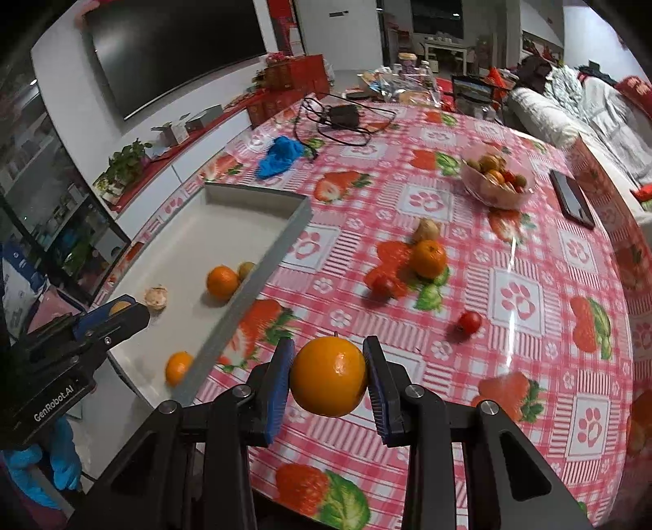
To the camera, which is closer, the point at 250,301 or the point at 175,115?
the point at 250,301

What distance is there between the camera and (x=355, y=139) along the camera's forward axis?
0.444 m

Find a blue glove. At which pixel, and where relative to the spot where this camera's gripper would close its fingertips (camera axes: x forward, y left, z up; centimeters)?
[281, 155], offset (28.5, 8.7, 26.0)

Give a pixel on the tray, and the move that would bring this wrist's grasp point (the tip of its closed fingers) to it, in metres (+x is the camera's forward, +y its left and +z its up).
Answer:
(281, 240), offset (0.137, 0.052, 0.078)

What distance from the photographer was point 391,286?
22.5cm

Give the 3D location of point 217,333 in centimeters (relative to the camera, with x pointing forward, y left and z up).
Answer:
(21.0, 10.1, -5.0)

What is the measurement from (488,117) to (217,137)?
185.8cm

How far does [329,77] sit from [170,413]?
3.553 metres

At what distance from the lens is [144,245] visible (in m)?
0.317

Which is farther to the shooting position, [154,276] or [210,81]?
[210,81]

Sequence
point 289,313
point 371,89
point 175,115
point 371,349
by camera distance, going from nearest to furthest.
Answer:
point 371,349, point 289,313, point 371,89, point 175,115

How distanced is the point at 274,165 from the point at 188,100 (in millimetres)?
1961

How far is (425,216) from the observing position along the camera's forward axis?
0.294 m

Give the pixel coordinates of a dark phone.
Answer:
(573, 197)

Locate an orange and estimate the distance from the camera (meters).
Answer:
(328,376), 0.092 meters

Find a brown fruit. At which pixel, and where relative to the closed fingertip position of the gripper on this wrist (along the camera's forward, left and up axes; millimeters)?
(427, 229), offset (122, -104, 89)

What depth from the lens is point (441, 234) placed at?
274 mm

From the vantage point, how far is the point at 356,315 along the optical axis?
232 millimetres

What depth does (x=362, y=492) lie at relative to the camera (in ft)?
0.458

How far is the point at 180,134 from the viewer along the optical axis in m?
1.390

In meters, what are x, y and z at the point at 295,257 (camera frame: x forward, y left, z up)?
(0.284, 0.038, 0.024)

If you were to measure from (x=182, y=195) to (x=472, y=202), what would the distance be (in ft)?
1.509
